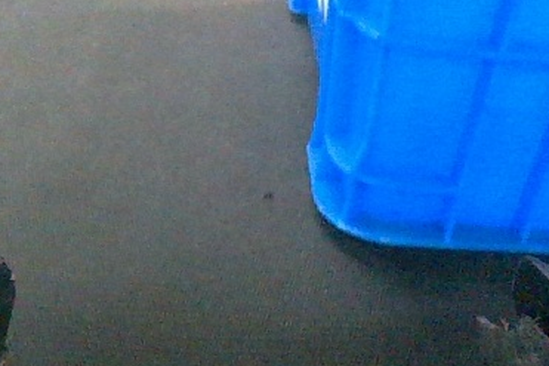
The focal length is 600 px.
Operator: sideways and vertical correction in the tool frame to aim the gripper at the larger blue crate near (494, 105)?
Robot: The gripper should go 3.5 in right and 0.9 in down.
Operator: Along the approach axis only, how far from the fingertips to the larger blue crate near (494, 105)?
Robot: The larger blue crate near (494, 105): 4.3 in.
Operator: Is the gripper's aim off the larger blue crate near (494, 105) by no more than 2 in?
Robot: no
